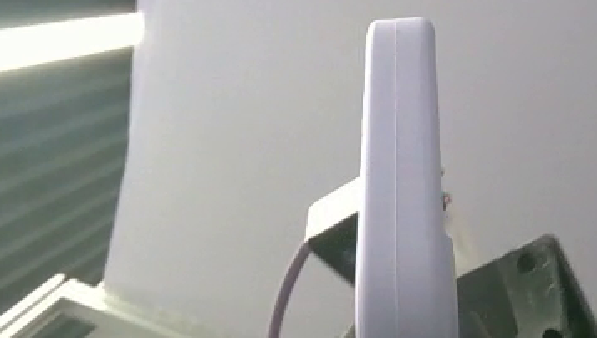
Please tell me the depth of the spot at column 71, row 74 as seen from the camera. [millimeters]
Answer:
about 3273 mm
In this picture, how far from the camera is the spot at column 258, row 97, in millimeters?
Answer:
about 864 mm
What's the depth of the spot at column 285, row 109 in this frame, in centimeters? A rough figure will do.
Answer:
about 86 cm
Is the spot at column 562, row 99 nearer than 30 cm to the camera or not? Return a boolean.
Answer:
false
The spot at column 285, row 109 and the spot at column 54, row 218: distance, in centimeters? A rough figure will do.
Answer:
about 284 cm
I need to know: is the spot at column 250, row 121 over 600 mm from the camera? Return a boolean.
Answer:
true
